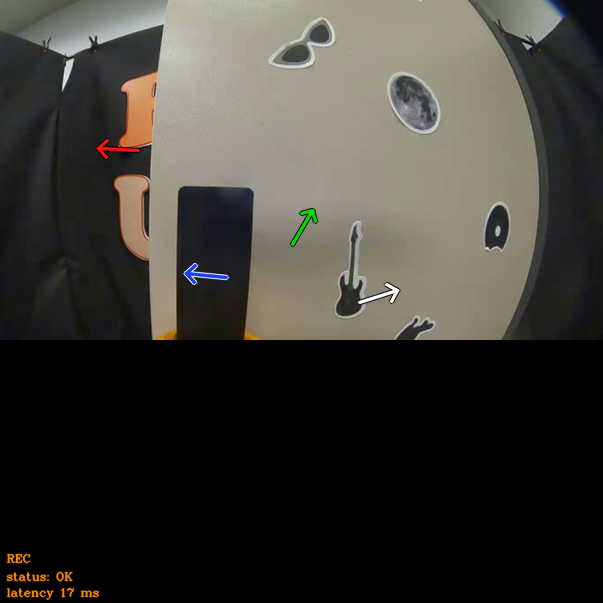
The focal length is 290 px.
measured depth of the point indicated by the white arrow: 0.170 metres.
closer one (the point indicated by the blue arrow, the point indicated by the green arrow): The point indicated by the blue arrow.
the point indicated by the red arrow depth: 0.646 metres.
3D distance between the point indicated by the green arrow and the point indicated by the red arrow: 0.745 metres.
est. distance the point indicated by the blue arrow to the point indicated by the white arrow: 0.137 metres.
